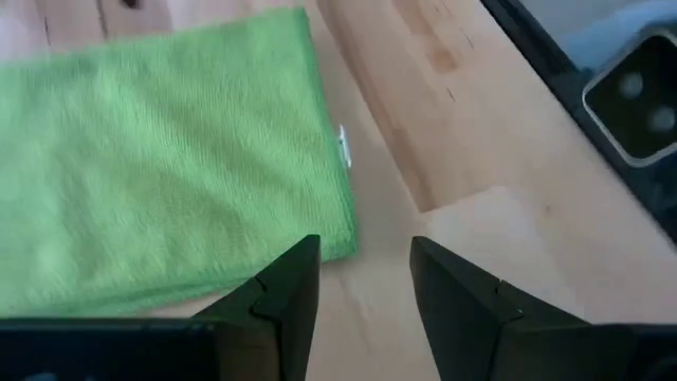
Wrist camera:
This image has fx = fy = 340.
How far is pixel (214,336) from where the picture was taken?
35 mm.
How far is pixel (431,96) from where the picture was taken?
179 mm.
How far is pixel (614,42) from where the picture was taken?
188 mm.
